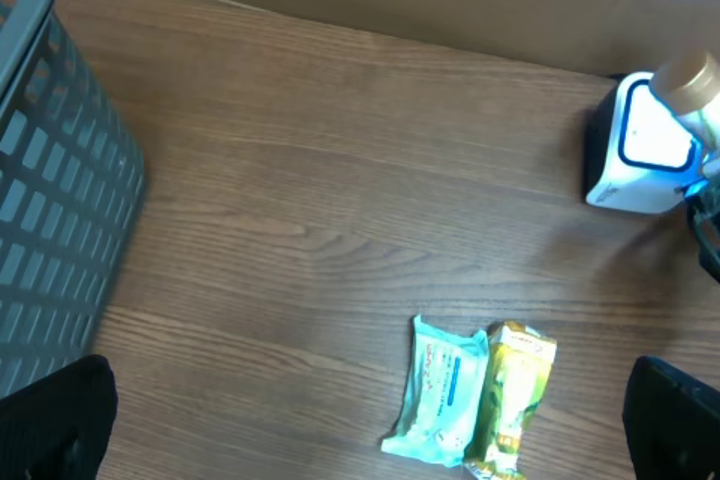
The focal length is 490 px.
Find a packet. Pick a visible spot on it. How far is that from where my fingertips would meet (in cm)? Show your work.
Where the fingertips would meet: pixel (357, 385), depth ≈ 9.5 cm
Packet: pixel (430, 440), depth ≈ 42.9 cm
Forward = object depth - fingertip depth = 42.9 - 9.5 = 33.4 cm
Right of the fingertips ≈ 6.1 cm
Down from the fingertips ≈ 16.8 cm
Total distance = √(forward² + right² + down²) = √(33.4² + 6.1² + 16.8²) = 37.9 cm
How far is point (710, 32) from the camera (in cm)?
48.4
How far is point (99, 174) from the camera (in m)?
0.40
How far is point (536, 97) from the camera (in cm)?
56.3
